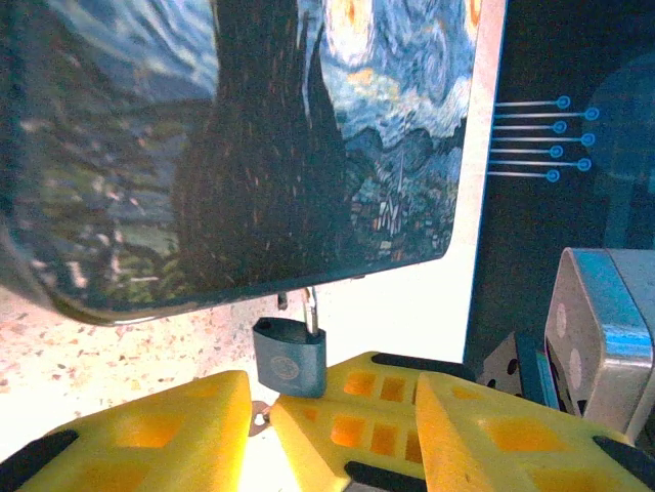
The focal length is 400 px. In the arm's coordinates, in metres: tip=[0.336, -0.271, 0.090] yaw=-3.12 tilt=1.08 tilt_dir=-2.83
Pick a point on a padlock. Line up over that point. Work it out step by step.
Padlock: pixel (292, 354)
Spot straight below the gripper: (127, 323)
Offset right in the picture ≈ 0.022 m
Offset up in the picture ≈ -0.007 m
Picture right, in the arm's axes = (cos(yaw), sin(yaw)) = (cos(-3.12), sin(-3.12)) = (-1.000, -0.022)
Picture up, in the arm's axes = (-sin(yaw), cos(yaw)) = (0.022, -1.000)
Move = offset right × picture right + offset up × picture up = 0.022 × (-1.000, -0.022) + (-0.007) × (0.022, -1.000) = (-0.022, 0.007) m
Target = tip + move = (0.336, -0.271) + (-0.022, 0.007) = (0.314, -0.264) m
Length of the move = √((-0.022)² + 0.007²) = 0.023 m
Lined up already (within 0.02 m)? 0.023 ≥ 0.02, so no
